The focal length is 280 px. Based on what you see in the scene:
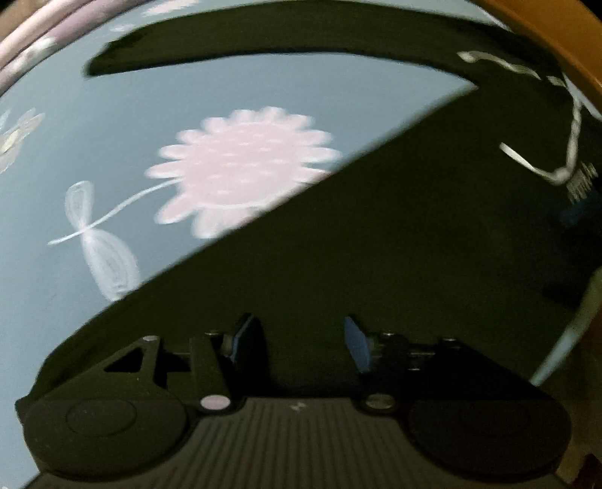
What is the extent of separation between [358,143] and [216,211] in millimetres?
122

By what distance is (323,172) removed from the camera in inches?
7.74

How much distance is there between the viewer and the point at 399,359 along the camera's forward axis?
0.086 m

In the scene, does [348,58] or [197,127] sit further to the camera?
[348,58]

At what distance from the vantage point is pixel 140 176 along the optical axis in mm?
197

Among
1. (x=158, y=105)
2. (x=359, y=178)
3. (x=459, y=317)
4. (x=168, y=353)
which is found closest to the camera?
(x=168, y=353)

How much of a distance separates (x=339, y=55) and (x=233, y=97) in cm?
14.3

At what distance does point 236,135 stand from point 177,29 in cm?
31.9

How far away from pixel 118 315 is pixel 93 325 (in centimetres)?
2.3

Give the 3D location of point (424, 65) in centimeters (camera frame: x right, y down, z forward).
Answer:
(15.5, -24.1, 27.0)

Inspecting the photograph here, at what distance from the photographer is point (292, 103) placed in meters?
0.228

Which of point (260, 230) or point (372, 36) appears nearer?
point (260, 230)

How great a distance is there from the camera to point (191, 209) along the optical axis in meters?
0.185

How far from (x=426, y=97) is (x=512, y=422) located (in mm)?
297

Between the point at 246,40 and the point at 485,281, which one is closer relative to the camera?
the point at 485,281

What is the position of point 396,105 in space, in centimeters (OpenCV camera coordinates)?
(9.1, -14.4, 23.1)

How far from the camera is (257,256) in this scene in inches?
6.53

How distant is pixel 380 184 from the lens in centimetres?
19.1

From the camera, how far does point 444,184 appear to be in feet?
0.635

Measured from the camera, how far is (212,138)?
0.211 meters

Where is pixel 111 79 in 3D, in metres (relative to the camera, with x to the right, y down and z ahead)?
(-0.265, -0.246, 0.265)

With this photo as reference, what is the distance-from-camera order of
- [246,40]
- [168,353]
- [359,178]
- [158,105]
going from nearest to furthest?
[168,353], [359,178], [158,105], [246,40]

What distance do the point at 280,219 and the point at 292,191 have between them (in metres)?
0.025
